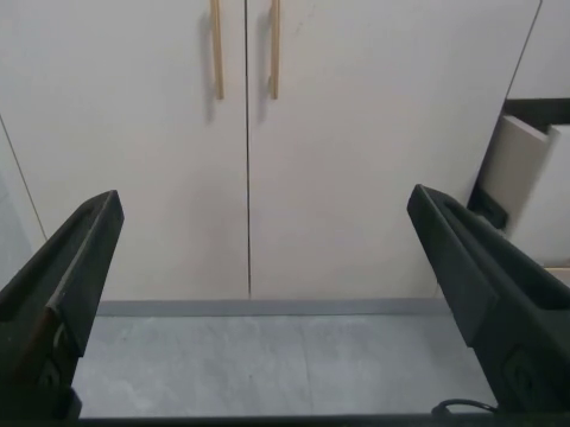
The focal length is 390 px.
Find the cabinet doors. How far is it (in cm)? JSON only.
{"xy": [240, 107], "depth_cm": 59.9}
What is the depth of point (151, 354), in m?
0.89
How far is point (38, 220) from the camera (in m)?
0.72
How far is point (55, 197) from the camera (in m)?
0.69
